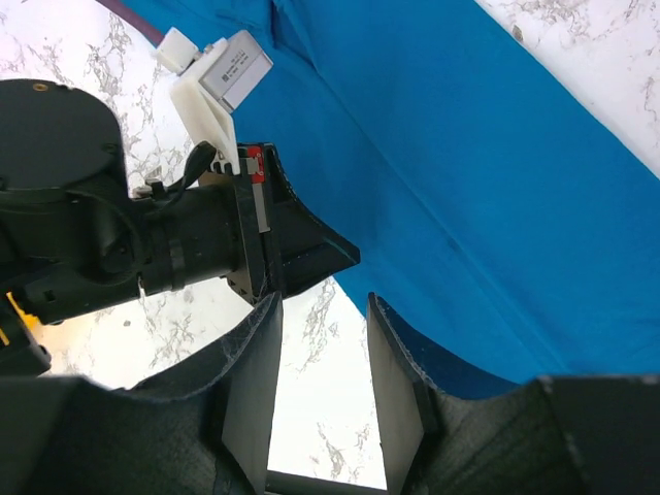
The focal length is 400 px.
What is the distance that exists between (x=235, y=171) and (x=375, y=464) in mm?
278

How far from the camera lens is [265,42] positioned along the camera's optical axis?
0.356 m

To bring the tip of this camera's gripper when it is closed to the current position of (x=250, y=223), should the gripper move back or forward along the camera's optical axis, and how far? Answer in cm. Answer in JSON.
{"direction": "forward", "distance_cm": 7.4}

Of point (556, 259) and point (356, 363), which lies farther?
point (356, 363)

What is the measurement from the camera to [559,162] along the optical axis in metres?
0.283

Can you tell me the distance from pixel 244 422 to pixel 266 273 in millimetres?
160

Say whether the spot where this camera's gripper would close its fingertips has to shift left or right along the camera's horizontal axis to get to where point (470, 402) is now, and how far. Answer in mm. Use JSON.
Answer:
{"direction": "right", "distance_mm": 17}

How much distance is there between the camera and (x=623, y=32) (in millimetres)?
268

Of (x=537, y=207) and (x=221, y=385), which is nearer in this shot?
(x=221, y=385)

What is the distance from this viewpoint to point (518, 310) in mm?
298

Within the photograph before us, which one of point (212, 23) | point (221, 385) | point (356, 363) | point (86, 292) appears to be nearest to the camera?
point (221, 385)

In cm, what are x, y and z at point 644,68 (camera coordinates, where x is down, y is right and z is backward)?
(-11.9, 20.9, -26.5)

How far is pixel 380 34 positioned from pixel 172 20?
214 millimetres

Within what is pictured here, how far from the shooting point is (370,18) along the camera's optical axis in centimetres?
32.8

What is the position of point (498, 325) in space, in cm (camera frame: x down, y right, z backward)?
(5.8, 12.9, -30.3)

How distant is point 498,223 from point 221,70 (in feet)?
0.713

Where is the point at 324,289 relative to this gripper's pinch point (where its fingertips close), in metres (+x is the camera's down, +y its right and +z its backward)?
(0.015, -0.001, -0.207)

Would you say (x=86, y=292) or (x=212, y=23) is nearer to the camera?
(x=86, y=292)

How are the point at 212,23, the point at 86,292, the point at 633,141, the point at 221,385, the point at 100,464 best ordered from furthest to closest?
the point at 212,23
the point at 633,141
the point at 86,292
the point at 221,385
the point at 100,464

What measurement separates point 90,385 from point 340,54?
35.0 centimetres

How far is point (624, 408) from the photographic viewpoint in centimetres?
3.2

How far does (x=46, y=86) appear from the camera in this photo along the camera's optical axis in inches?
5.92

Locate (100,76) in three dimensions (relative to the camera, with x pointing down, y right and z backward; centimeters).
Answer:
(-19.1, -25.3, -44.4)

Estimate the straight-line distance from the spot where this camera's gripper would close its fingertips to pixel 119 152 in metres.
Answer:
0.098

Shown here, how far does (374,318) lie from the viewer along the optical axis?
0.403ft

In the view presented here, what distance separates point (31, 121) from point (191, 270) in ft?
0.343

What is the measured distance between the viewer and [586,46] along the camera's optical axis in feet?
0.905
